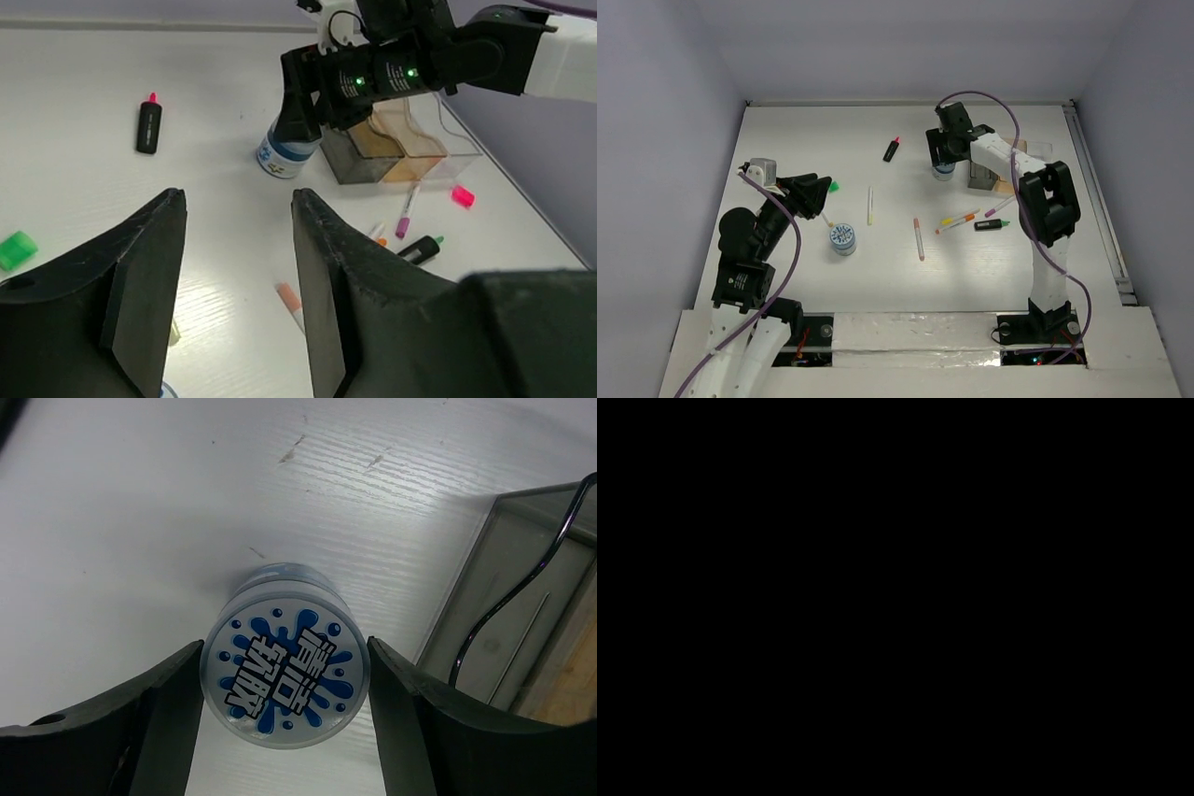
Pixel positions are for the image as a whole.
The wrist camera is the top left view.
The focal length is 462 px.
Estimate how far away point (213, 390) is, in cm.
40.5
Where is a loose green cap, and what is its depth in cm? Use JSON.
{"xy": [13, 251], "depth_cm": 40.3}
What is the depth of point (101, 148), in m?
0.528
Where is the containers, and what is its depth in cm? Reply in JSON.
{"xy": [394, 152], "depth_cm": 62.9}
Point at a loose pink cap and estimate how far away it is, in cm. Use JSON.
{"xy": [462, 197], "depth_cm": 71.4}
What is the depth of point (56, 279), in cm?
7.5
